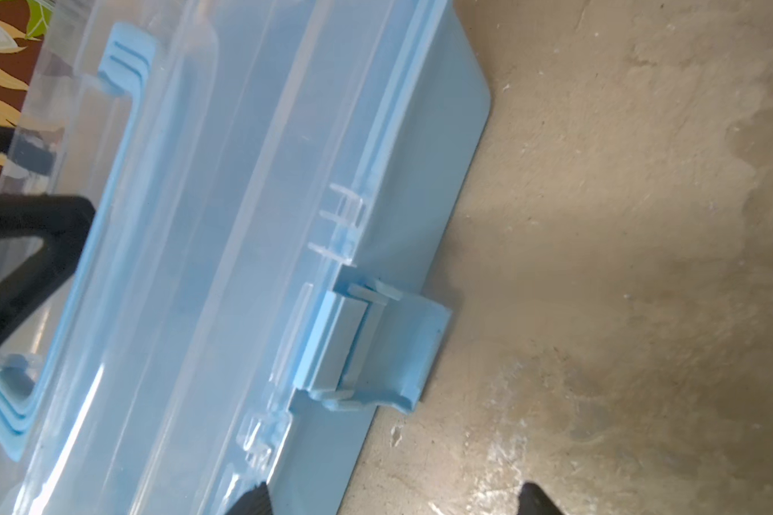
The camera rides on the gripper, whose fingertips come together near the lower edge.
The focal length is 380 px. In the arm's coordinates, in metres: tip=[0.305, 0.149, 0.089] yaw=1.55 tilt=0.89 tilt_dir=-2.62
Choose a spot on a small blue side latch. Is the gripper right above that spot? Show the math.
Small blue side latch: at (379, 328)
Where the gripper would land: (492, 468)
Gap right in the image ≈ -0.019 m
Gap up in the image ≈ 0.049 m
Image right, in the arm's axes = (cos(yaw), sin(yaw)) = (cos(1.55), sin(1.55)) = (0.021, 1.000)
Image up, in the arm's axes = (-sin(yaw), cos(yaw)) = (-1.000, 0.021)
Move = gap right · image right + gap up · image up = -0.019 · (0.021, 1.000) + 0.049 · (-1.000, 0.021) = (-0.049, -0.018) m
Goal = tip + move = (0.305, 0.149) + (-0.049, -0.018) = (0.256, 0.131) m
Distance to move = √((-0.049)² + (-0.018)²) = 0.052 m
Lined up (within 0.02 m)? 0.052 ≥ 0.02, so no
